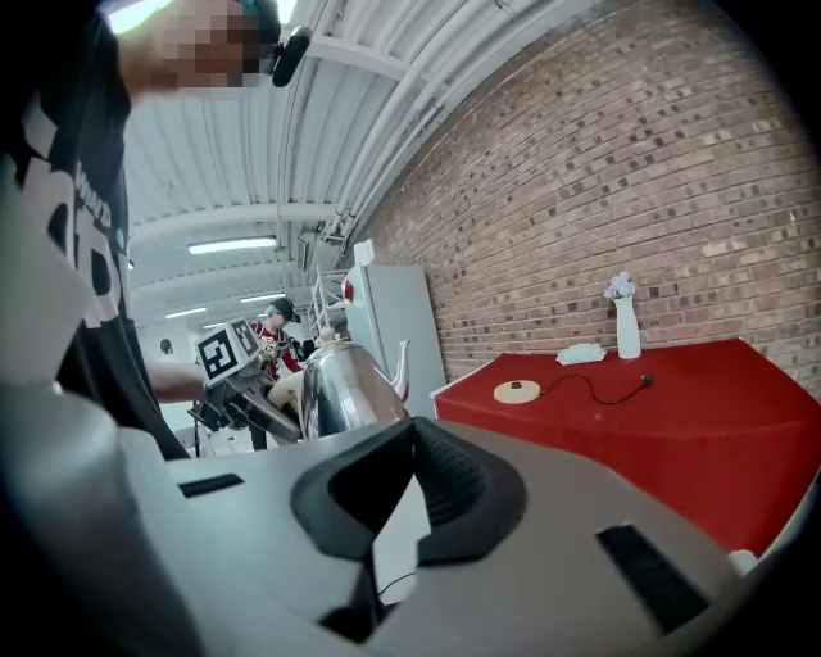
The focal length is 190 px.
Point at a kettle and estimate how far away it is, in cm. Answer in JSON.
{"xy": [347, 393], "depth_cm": 22.0}
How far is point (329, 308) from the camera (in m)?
2.258
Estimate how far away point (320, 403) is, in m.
0.216
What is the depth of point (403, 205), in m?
1.724
